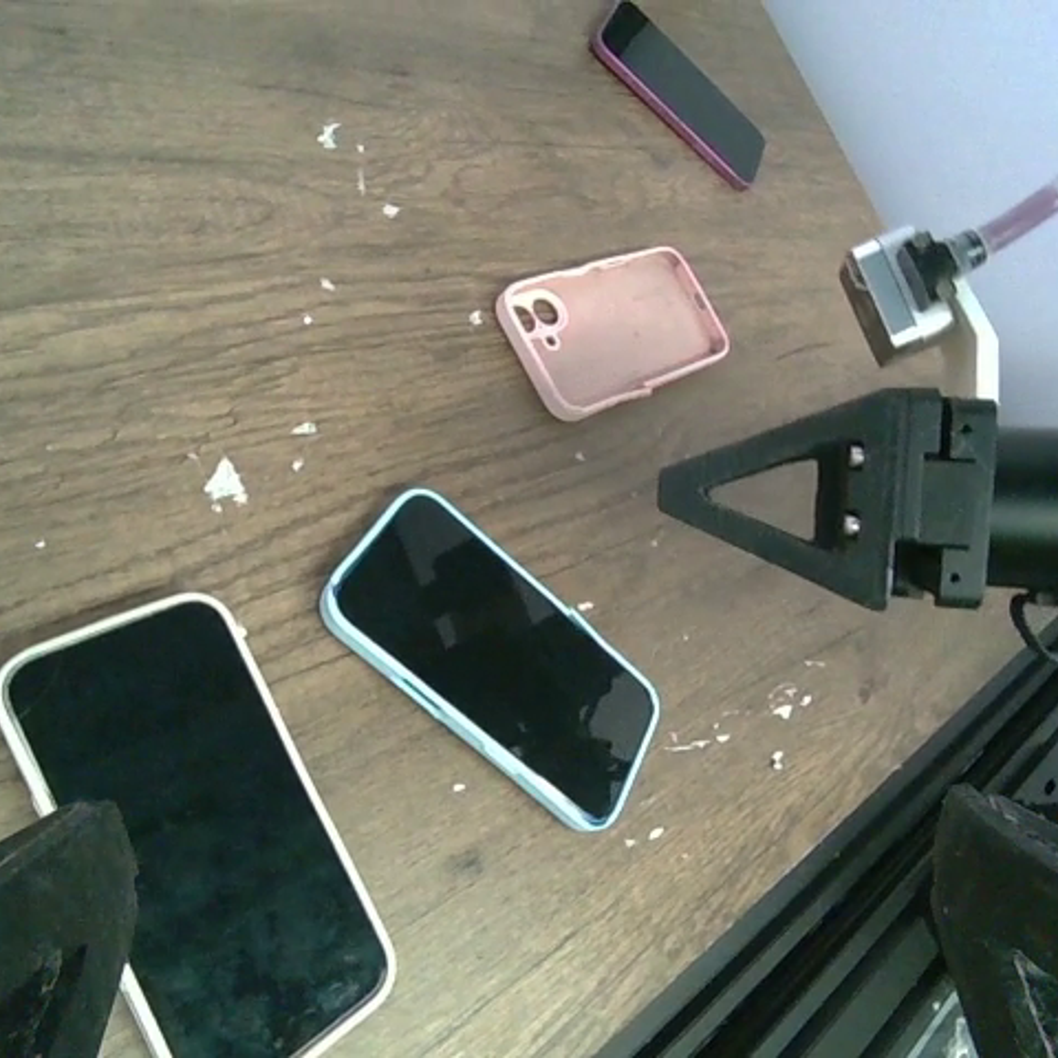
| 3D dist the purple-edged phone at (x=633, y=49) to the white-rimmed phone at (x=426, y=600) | 441 millimeters. |
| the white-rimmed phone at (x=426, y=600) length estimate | 150 millimeters. |
